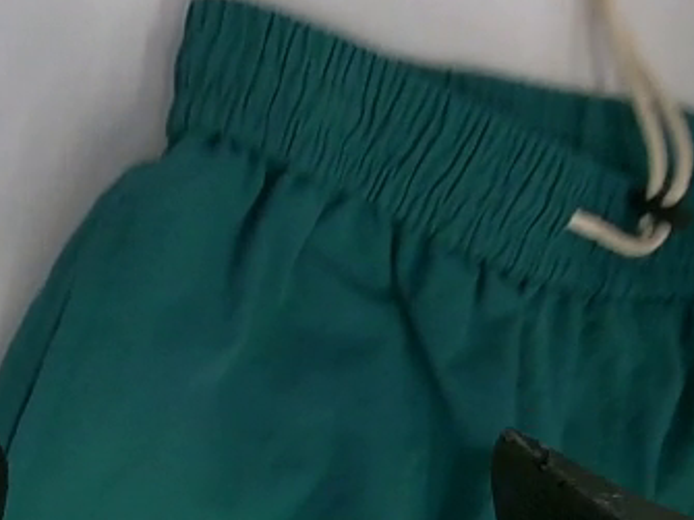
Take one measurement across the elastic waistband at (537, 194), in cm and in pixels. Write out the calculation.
Actual size ~ 7.4 cm
Opposite edges: (522, 278), (557, 89)
Apparent size = sqrt((557 - 522)**2 + (278 - 89)**2) = 192 px
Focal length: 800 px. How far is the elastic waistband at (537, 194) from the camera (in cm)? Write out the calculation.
Depth = focal length * actual size / apparent size = 800 * 7.4 / 192 = 30.8 cm
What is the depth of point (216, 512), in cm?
29.0
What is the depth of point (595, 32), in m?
0.309
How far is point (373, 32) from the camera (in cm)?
28.8
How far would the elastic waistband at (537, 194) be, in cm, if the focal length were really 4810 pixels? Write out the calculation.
Depth = focal length * actual size / apparent size = 4810 * 7.4 / 192 = 185.4 cm
